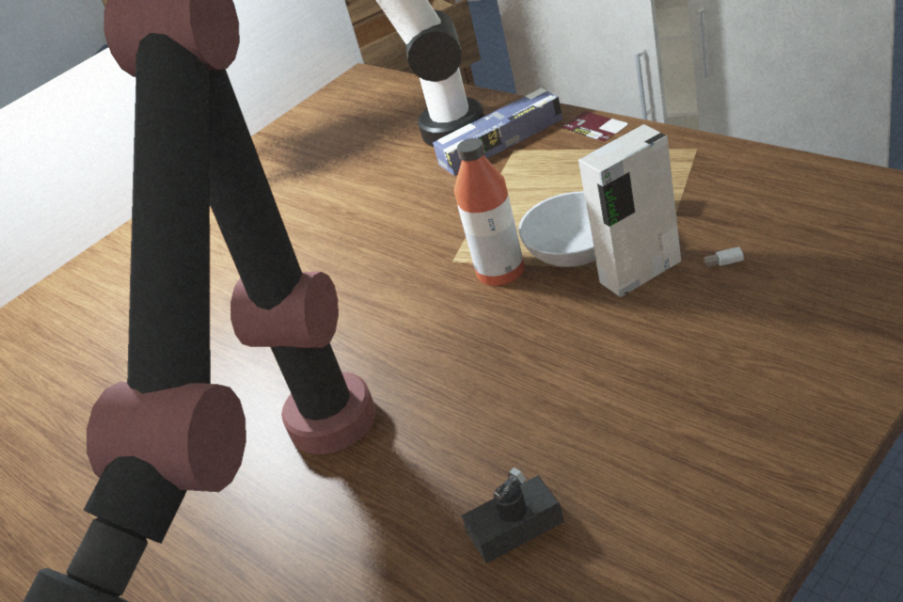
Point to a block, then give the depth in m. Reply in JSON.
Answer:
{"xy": [516, 533], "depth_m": 0.952}

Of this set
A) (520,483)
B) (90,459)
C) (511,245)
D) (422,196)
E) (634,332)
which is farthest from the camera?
(422,196)

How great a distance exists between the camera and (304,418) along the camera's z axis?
111.7 cm

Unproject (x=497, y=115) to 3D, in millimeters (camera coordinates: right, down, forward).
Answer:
(68, -277, 1533)

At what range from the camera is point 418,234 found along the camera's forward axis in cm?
140.6

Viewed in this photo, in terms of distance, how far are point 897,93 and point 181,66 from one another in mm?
2441

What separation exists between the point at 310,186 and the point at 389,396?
0.518 meters

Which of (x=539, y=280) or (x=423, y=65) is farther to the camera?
(x=423, y=65)

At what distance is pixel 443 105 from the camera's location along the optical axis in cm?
154.4

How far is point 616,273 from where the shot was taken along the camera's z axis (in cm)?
118.5

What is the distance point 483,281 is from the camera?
128.5cm

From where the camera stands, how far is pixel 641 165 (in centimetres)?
112.7

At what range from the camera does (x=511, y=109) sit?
5.041 feet

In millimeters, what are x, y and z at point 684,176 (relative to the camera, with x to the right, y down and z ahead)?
(310, -166, 1369)

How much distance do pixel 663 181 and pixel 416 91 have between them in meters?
0.694

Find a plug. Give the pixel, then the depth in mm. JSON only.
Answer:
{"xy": [724, 257], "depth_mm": 1203}

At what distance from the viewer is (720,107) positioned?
248.5 centimetres

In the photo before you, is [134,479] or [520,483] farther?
[520,483]

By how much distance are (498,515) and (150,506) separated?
14.32 inches
